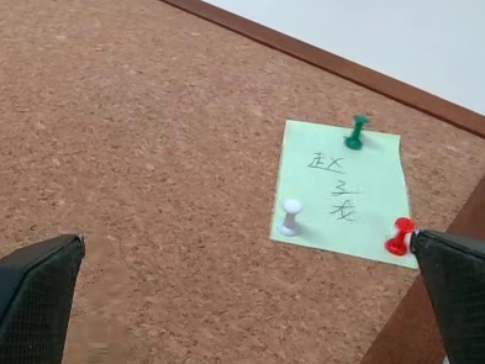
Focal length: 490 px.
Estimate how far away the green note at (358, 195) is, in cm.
18.8
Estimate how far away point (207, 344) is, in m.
0.132
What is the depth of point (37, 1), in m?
0.296
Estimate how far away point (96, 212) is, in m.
0.166
